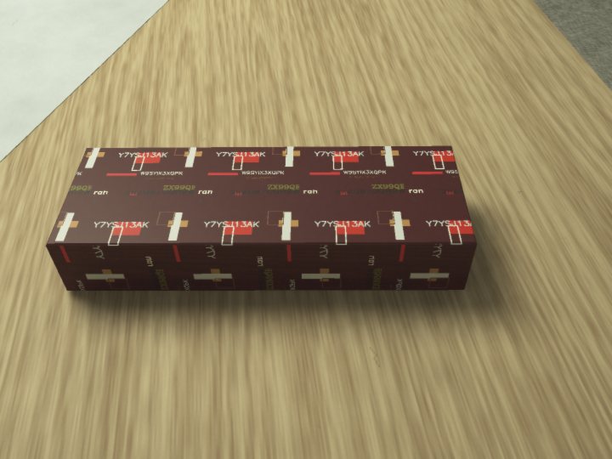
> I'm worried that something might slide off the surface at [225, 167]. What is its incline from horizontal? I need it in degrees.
0 deg
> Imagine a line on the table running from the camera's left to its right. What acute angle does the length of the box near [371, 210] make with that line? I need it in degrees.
0 deg
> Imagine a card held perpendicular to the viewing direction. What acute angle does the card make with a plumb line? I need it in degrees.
46 deg
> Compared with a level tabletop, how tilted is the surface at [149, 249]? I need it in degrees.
89 deg
